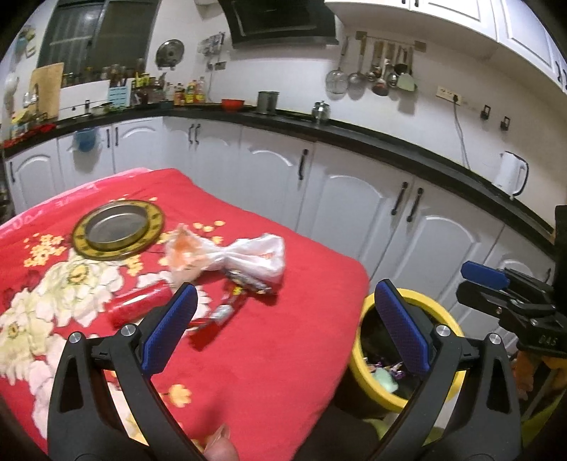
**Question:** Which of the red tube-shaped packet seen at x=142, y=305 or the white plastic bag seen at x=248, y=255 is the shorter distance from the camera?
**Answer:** The red tube-shaped packet.

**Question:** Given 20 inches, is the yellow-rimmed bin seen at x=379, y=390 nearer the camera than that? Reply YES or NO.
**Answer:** YES.

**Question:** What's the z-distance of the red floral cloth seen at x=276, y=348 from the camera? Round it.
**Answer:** 9 inches.

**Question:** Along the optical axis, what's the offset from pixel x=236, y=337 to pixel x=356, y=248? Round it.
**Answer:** 25 inches.

